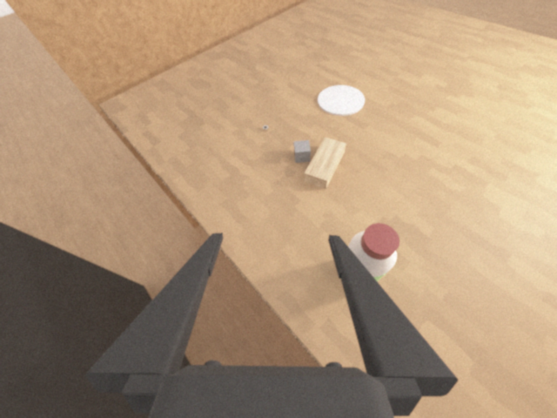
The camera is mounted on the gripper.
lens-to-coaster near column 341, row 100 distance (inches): 18.1
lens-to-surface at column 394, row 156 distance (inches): 15.2
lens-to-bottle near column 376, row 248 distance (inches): 8.1
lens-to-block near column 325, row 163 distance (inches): 14.3
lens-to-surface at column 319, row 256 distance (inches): 12.2
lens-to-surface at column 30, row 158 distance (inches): 59.2
